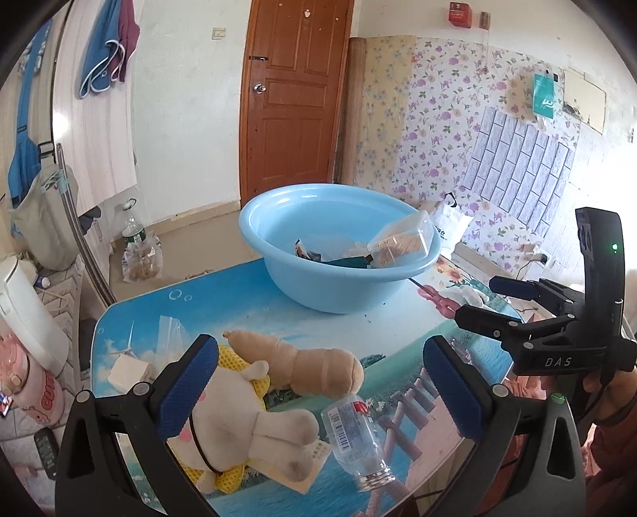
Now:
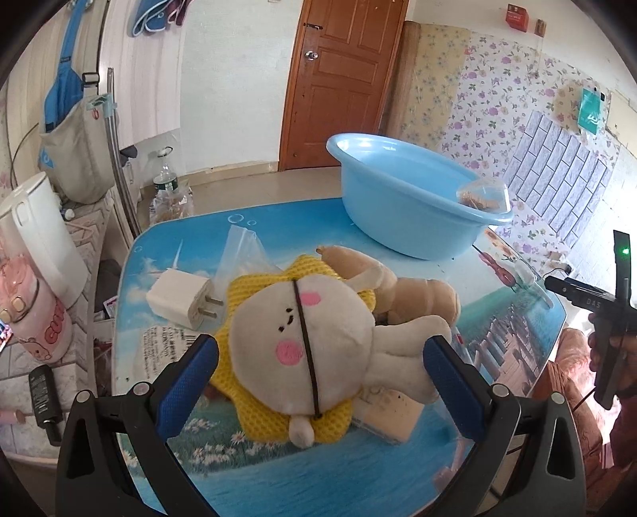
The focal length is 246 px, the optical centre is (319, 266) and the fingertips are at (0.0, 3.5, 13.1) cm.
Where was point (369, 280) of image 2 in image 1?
[255, 373]
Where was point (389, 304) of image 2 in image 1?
[288, 378]
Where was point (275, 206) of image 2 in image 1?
[209, 276]
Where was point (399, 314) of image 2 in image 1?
[297, 387]
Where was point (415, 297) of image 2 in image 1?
[311, 371]
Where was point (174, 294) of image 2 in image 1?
[127, 378]
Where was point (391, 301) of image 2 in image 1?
[289, 376]
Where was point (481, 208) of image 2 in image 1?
[398, 257]
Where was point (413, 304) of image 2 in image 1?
[309, 378]
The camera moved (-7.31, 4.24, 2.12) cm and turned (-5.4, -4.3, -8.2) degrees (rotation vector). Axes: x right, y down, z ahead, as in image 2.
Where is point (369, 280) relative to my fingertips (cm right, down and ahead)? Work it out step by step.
In image 1: (255, 373)
Lens distortion: too large to triangulate
Estimated depth ≈ 14.7 cm
Right of the camera = (x - centre x) · depth / focal length = (369 - 319) · 14.7 / 246 = 3.0 cm
Down from the camera = (y - centre y) · depth / focal length = (280 - 266) · 14.7 / 246 = 0.8 cm
Offset = (right, down, depth) - fingertips = (3.0, 0.8, 14.7) - (0.0, 3.5, 13.1) = (3.0, -2.7, 1.6) cm
Between the fingers? no
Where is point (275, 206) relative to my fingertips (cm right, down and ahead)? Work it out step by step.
In image 1: (209, 276)
Lens distortion: too large to triangulate
Estimated depth ≈ 31.5 cm
Right of the camera ≈ -5.8 cm
Down from the camera ≈ -8.0 cm
Offset = (right, down, depth) - fingertips = (-5.8, -8.0, 31.5) - (0.0, 3.5, 13.1) = (-5.8, -11.5, 18.4) cm
Between the fingers? no
